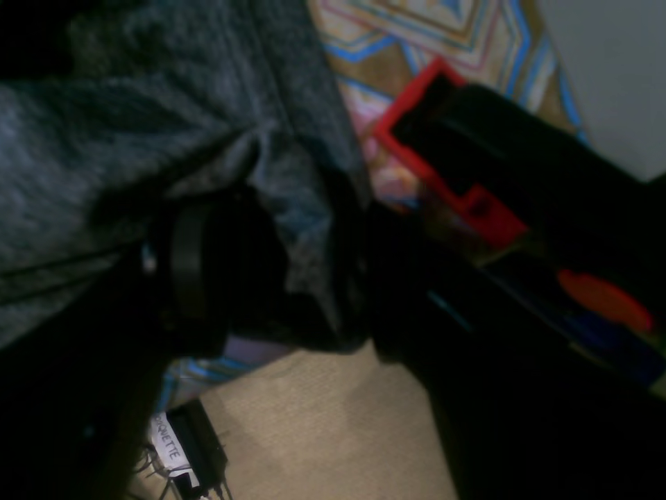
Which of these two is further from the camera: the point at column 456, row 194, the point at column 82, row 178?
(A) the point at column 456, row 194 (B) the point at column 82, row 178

(A)

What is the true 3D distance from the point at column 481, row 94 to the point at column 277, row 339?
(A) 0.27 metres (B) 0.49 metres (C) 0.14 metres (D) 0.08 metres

(D)

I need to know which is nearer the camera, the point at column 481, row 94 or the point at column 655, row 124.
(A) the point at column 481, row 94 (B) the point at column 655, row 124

(A)

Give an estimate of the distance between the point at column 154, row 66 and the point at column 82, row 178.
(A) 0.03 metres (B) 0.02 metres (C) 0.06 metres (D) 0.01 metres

(A)

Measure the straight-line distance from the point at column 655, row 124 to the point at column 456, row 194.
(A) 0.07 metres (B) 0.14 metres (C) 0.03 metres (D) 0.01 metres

(A)

